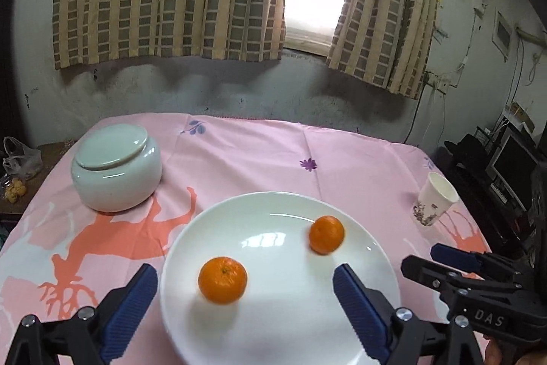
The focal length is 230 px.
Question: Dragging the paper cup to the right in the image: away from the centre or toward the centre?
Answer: away from the centre

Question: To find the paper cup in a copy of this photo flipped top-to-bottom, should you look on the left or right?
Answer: right

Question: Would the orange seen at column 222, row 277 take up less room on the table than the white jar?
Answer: yes

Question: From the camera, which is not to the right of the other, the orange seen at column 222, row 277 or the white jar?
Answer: the white jar

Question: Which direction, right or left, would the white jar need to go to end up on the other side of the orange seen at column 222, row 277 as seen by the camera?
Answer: right

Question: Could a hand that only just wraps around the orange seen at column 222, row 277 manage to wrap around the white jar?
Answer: no

